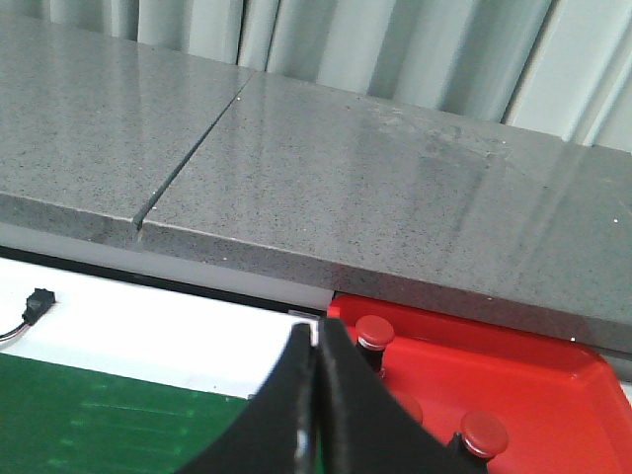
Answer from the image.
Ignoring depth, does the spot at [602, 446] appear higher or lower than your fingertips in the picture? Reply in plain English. In the picture, the spot at [602, 446] appears lower than the fingertips.
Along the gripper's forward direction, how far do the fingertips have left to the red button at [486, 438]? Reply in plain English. The approach depth from the fingertips to the red button at [486, 438] is about 209 mm.
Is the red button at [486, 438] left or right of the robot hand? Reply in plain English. The lateral correction needed for the red button at [486, 438] is to the right.
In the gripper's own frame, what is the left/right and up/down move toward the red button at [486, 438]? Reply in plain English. To line the gripper up with the red button at [486, 438] in its own frame, it should move 133 mm to the right and 224 mm down.
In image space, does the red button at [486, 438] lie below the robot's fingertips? Yes.
